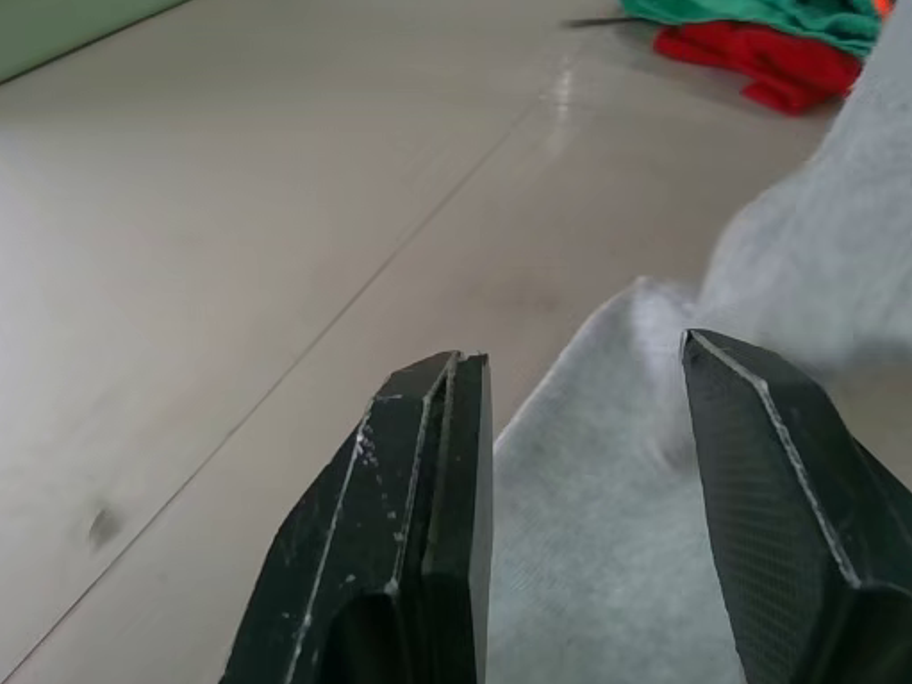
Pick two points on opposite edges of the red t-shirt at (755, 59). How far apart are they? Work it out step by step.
True size ≈ 3.6 cm
Edge pixels: (744, 94), (766, 28)
Apparent size = √((766 - 744)² + (94 - 28)²) = 70 px
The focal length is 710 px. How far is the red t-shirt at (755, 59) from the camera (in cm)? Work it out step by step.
Distance = focal length × true size / apparent size = 710 × 3.6 / 70 = 36.5 cm
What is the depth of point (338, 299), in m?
0.27
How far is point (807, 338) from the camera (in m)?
0.10
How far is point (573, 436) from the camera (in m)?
0.21
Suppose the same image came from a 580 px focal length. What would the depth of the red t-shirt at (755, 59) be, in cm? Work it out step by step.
Distance = focal length × true size / apparent size = 580 × 3.6 / 70 = 29.8 cm
